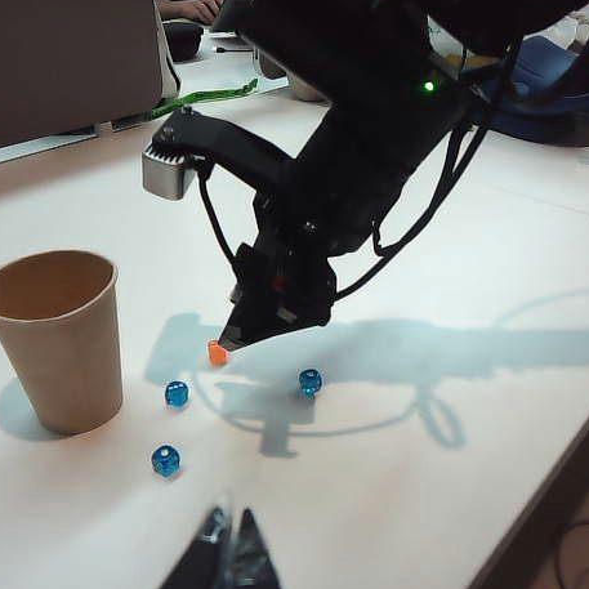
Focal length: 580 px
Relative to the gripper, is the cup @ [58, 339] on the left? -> Yes.
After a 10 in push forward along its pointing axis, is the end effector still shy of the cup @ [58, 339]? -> No.
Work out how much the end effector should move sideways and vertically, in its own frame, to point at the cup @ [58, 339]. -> 4.4 in left and 3.5 in down.
